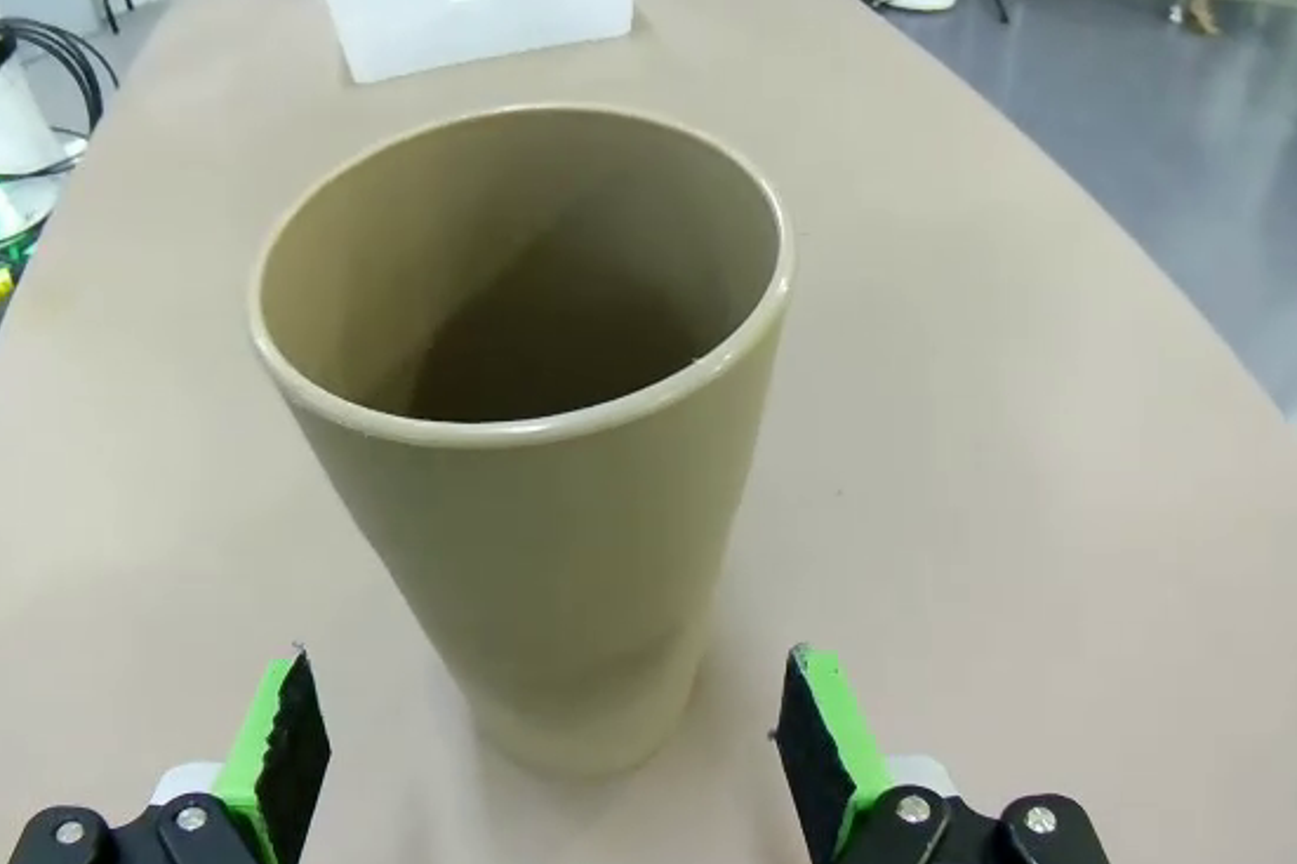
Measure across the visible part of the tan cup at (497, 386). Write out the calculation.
True size ≈ 10.7 cm
Opposite edges: (437, 647), (562, 106)
Size in the image = √((562 − 437)² + (647 − 106)²) = 555 px
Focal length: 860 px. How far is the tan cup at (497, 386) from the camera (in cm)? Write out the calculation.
Distance from the camera = focal length × true size / size in the image = 860 × 10.7 / 555 = 16.6 cm
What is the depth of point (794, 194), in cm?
40.1
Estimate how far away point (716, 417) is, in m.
0.116
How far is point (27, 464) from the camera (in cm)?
32.9
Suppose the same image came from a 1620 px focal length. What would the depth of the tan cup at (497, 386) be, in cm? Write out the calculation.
Distance from the camera = focal length × true size / size in the image = 1620 × 10.7 / 555 = 31.2 cm
